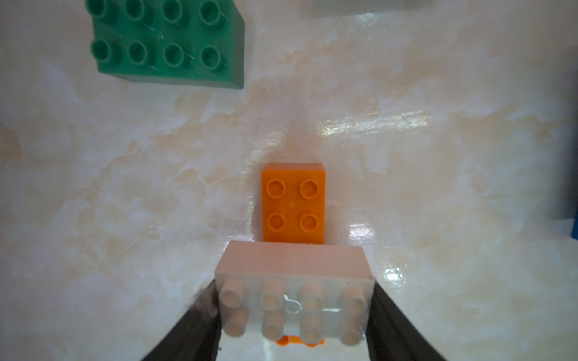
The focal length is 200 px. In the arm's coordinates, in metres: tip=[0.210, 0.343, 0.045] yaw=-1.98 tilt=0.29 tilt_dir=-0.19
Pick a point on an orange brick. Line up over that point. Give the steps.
Orange brick: pixel (293, 203)
Spot straight below the gripper: (290, 291)
Offset right in the picture ~ 0.000 m
Offset up in the picture ~ 0.037 m
Picture right, in the arm's axes = (cos(yaw), sin(yaw)) = (cos(-1.98), sin(-1.98)) = (-0.398, -0.917)
Picture up, in the arm's axes = (-sin(yaw), cos(yaw)) = (0.917, -0.398)
Move = offset right * picture right + offset up * picture up = 0.000 * (-0.398, -0.917) + 0.037 * (0.917, -0.398) = (0.034, -0.015) m
New position = tip + move = (0.210, 0.343) + (0.034, -0.015) = (0.244, 0.328) m
Distance to move = sqrt(0.034**2 + (-0.015)**2) = 0.037 m
Lined up already (within 0.02 m)? 0.037 >= 0.02, so no
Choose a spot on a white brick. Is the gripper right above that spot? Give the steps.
White brick: pixel (294, 266)
Spot straight below the gripper: (290, 291)
Offset right in the picture ~ 0.003 m
Offset up in the picture ~ 0.022 m
Picture right, in the arm's axes = (cos(yaw), sin(yaw)) = (cos(-1.98), sin(-1.98)) = (-0.398, -0.917)
Picture up, in the arm's axes = (-sin(yaw), cos(yaw)) = (0.917, -0.398)
Move = offset right * picture right + offset up * picture up = 0.003 * (-0.398, -0.917) + 0.022 * (0.917, -0.398) = (0.019, -0.012) m
New position = tip + move = (0.210, 0.343) + (0.019, -0.012) = (0.229, 0.331) m
Distance to move = sqrt(0.019**2 + (-0.012)**2) = 0.022 m
Lined up (within 0.02 m)? 0.022 >= 0.02, so no
